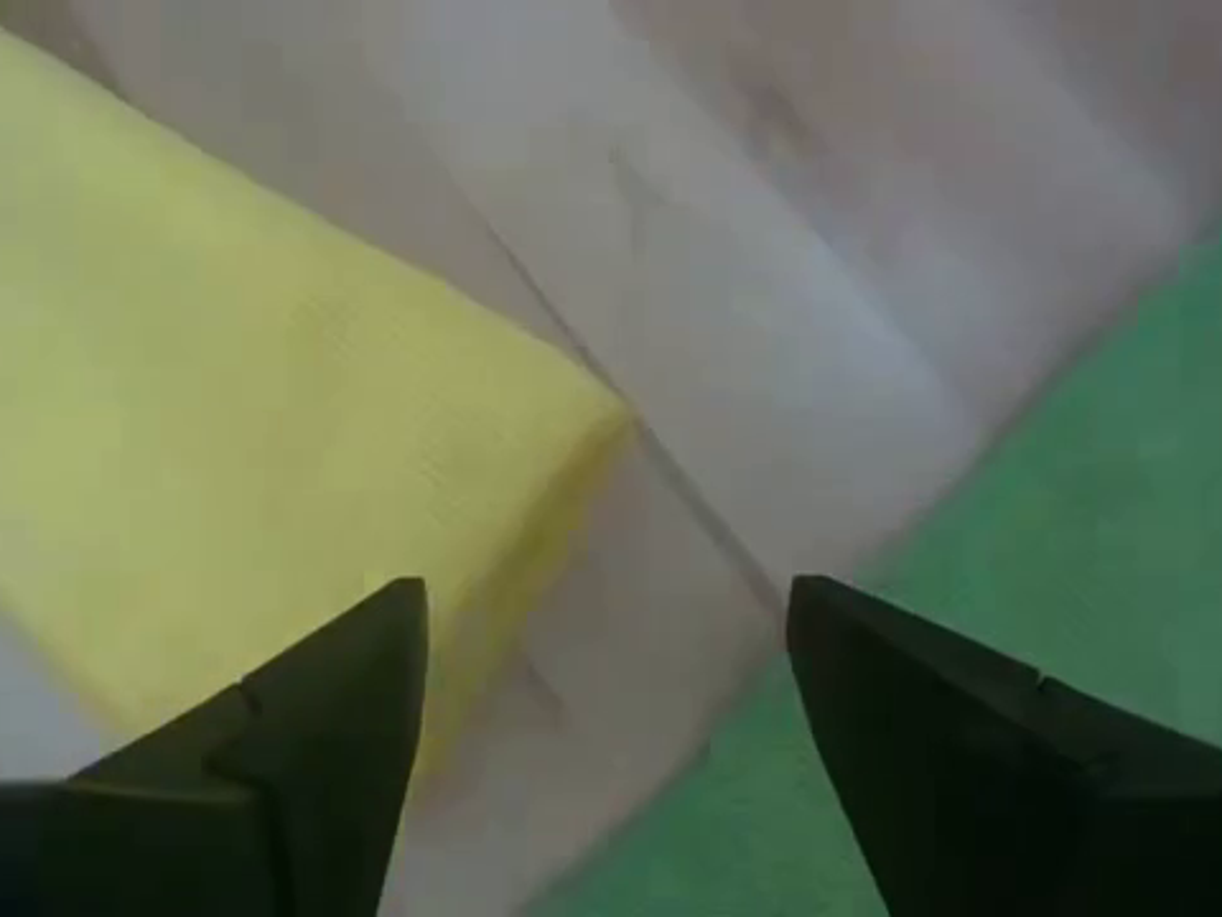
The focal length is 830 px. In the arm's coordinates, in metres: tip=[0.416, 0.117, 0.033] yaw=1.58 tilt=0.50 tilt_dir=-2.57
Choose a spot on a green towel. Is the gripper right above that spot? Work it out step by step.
Green towel: pixel (1129, 551)
Where the gripper would land: (652, 578)
Gap right in the picture ≈ 0.075 m
Gap up in the picture ≈ 0.006 m
Picture right, in the arm's axes = (cos(yaw), sin(yaw)) = (cos(1.58), sin(1.58)) = (-0.009, 1.000)
Picture up, in the arm's axes = (-sin(yaw), cos(yaw)) = (-1.000, -0.009)
Move = gap right · picture right + gap up · picture up = 0.075 · (-0.009, 1.000) + 0.006 · (-1.000, -0.009) = (-0.007, 0.075) m
Goal = tip + move = (0.416, 0.117) + (-0.007, 0.075) = (0.409, 0.192) m
Length of the move = √((-0.007)² + 0.075²) = 0.075 m
Lined up (within 0.02 m)? 0.075 ≥ 0.02, so no
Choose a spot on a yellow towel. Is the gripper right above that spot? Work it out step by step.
Yellow towel: pixel (240, 390)
Where the gripper would land: (652, 578)
Gap right in the picture ≈ -0.074 m
Gap up in the picture ≈ 0.034 m
Picture right, in the arm's axes = (cos(yaw), sin(yaw)) = (cos(1.58), sin(1.58)) = (-0.009, 1.000)
Picture up, in the arm's axes = (-sin(yaw), cos(yaw)) = (-1.000, -0.009)
Move = gap right · picture right + gap up · picture up = -0.074 · (-0.009, 1.000) + 0.034 · (-1.000, -0.009) = (-0.033, -0.074) m
Goal = tip + move = (0.416, 0.117) + (-0.033, -0.074) = (0.383, 0.043) m
Length of the move = √((-0.033)² + (-0.074)²) = 0.081 m
Lined up (within 0.02 m)? 0.081 ≥ 0.02, so no
